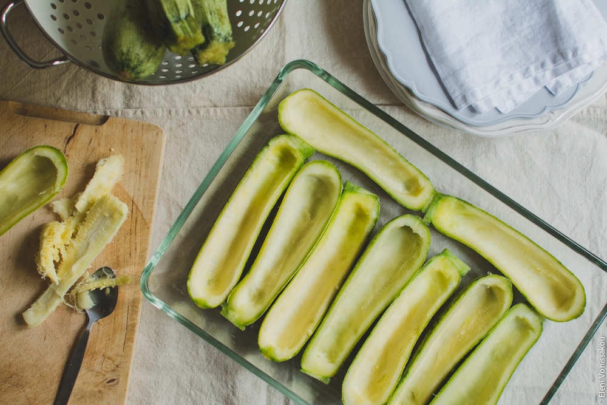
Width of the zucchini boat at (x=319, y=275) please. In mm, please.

36 millimetres

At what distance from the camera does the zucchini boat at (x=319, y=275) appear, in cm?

40.8 centimetres

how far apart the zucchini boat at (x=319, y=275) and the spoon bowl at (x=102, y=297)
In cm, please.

18.5 centimetres

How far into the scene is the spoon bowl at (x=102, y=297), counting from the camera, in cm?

40.3 centimetres

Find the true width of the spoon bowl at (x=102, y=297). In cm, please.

2.5 centimetres

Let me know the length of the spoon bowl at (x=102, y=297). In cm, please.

4.6 centimetres

